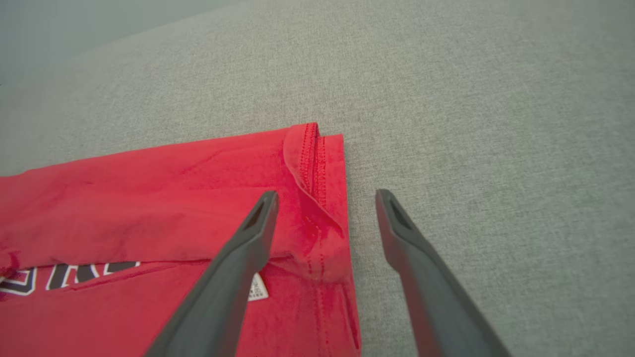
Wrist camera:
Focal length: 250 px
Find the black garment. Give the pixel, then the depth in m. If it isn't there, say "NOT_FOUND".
NOT_FOUND
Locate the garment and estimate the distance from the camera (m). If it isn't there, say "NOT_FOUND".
column 148, row 198, 0.171 metres
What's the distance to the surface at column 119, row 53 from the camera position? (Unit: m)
0.320 metres
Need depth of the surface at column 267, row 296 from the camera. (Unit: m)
0.134 metres
